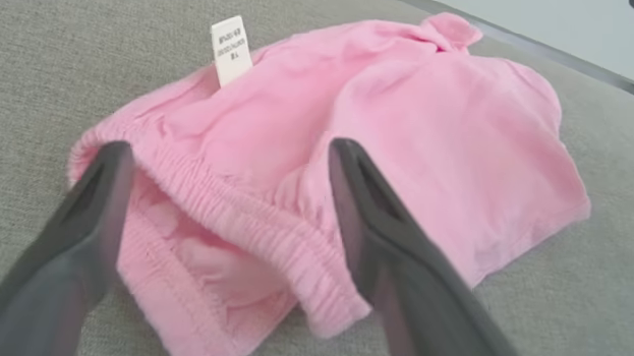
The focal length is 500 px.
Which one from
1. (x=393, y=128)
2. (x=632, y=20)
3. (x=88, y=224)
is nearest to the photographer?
(x=88, y=224)

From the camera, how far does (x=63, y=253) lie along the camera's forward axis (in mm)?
73

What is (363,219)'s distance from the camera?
9.1 cm

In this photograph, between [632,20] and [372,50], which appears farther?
[632,20]

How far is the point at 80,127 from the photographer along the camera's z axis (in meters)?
0.196

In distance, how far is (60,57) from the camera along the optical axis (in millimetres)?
210

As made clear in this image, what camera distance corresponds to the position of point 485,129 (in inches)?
12.30

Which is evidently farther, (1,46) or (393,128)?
(393,128)

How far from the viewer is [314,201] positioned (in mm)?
170

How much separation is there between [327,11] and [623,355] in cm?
26.3

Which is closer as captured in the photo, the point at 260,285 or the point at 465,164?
the point at 260,285

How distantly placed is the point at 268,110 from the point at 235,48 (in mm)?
31

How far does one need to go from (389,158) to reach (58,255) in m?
0.191

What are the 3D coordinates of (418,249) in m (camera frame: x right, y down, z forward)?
(0.015, 0.011, 0.085)

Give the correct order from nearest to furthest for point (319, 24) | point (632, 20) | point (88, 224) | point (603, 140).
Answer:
point (88, 224) → point (319, 24) → point (603, 140) → point (632, 20)

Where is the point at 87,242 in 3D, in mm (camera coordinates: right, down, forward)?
(-37, 11, 77)

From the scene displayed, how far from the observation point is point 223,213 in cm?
16.6

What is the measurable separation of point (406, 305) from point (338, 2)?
340mm

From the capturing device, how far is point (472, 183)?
11.07 inches

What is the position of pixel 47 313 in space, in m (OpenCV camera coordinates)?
(-0.038, 0.020, 0.067)

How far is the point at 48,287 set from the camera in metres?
0.069

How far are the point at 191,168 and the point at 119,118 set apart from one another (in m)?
0.034

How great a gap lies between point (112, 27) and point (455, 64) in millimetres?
210
